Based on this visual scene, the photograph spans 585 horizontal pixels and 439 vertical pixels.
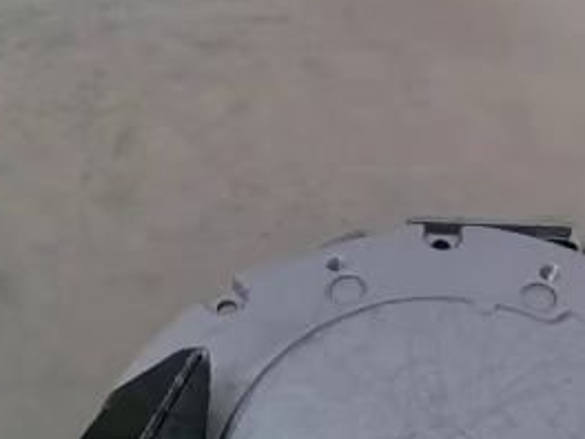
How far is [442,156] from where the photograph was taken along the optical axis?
0.161m

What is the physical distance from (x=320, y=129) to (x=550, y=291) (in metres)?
0.068

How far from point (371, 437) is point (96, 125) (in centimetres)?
9.3

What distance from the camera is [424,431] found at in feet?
0.314

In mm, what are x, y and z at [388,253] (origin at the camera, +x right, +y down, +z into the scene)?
(13, 5, 116)

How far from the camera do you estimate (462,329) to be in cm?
10.6

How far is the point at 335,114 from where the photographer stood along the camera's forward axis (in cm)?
17.0

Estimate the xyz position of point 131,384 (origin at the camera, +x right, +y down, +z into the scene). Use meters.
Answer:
(-0.017, 0.018, 0.095)

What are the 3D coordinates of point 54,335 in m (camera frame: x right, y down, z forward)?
(-0.035, 0.017, 0.131)

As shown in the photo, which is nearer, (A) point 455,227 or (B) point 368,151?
(A) point 455,227

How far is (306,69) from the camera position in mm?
180

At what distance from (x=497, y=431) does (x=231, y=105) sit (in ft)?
0.311

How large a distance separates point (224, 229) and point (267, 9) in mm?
68

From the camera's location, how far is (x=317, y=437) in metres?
0.097

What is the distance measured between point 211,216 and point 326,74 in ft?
0.151

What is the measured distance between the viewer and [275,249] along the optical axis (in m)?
0.144

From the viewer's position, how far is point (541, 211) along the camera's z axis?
5.87 inches

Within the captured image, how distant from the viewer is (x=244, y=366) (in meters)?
0.105
